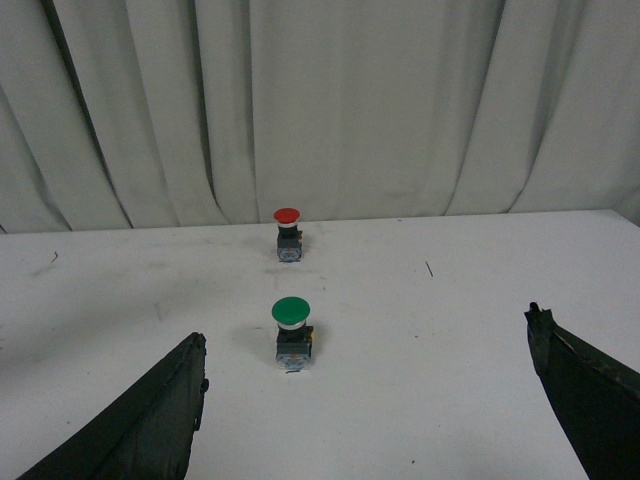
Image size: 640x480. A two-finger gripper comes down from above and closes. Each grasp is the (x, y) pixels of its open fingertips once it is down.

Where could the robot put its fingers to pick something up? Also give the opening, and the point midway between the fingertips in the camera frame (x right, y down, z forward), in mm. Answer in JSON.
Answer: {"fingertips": [[268, 233], [306, 230]], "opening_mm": 57, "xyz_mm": [-49, -19, 596]}

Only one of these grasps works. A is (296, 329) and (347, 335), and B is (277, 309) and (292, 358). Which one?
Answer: B

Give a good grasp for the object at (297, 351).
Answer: [[268, 325], [318, 328]]

